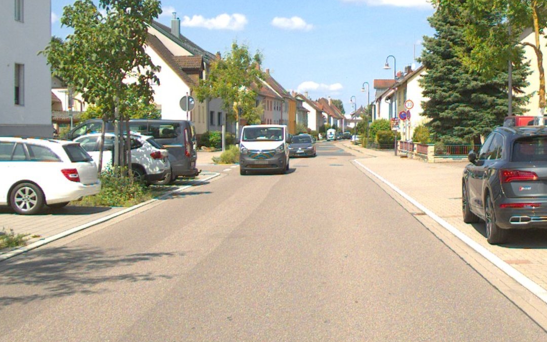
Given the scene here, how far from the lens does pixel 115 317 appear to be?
708cm

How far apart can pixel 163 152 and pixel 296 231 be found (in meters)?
10.9

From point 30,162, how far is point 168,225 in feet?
11.8

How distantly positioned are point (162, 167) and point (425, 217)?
992cm

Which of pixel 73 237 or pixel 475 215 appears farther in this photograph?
pixel 475 215

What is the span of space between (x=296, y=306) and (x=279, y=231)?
5742mm

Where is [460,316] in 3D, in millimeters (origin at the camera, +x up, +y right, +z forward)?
(-1173, 1581, 6842)

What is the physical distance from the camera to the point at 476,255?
1063cm

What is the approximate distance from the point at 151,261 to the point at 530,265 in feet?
15.0

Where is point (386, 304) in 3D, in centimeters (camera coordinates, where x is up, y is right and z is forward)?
(-116, 104, 746)

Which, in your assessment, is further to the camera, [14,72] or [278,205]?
[14,72]

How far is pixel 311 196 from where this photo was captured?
68.2 feet

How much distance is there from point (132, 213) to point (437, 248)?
806 centimetres

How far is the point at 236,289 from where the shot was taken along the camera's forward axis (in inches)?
324

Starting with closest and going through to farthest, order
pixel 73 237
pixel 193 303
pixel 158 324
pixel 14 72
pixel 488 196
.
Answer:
pixel 158 324 → pixel 193 303 → pixel 488 196 → pixel 73 237 → pixel 14 72

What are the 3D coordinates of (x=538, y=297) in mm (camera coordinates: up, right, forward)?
(-1168, 2565, 7777)

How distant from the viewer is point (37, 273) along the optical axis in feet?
31.6

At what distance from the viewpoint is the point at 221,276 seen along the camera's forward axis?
893 cm

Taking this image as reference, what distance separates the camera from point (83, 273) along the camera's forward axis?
953 cm

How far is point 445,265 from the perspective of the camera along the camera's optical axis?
964 centimetres

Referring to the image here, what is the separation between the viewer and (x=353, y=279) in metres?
8.75

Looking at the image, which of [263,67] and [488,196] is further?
[263,67]

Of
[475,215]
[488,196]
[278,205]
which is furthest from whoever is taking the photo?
[278,205]
